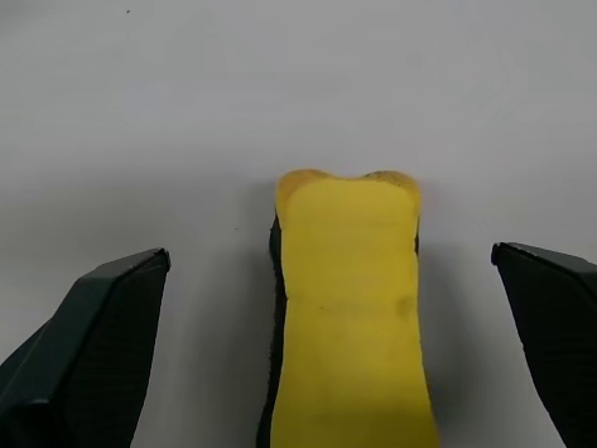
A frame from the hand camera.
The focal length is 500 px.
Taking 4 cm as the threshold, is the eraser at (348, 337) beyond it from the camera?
yes
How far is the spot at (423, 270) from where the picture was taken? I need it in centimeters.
Its depth is about 12.6 cm.
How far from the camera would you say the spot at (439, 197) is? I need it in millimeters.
The depth is 136 mm.
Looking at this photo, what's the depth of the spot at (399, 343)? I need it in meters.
Its depth is about 0.100 m.
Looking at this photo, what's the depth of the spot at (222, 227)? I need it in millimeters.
Roughly 130 mm.
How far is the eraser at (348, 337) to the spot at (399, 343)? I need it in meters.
About 0.010 m.
